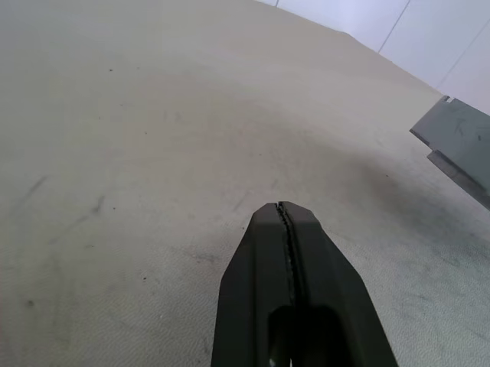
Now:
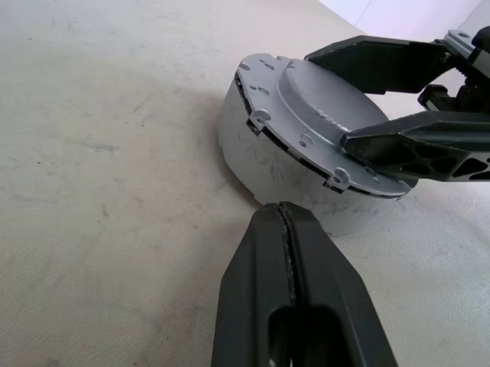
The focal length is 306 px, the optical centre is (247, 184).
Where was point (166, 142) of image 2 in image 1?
hidden
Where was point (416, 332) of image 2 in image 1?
out of view
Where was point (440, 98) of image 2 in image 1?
out of view
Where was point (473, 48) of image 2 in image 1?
out of view
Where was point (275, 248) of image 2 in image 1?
on the gripper
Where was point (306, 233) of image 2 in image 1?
on the gripper
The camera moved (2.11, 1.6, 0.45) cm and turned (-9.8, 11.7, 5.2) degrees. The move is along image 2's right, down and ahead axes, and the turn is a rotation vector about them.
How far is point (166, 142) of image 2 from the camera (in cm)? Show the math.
Match in image 1: hidden, so can't triangulate
Depth by eye ≈ 13.3 cm
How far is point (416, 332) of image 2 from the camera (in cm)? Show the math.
Match in image 1: out of view, so can't triangulate
Depth by eye ≈ 11.2 cm
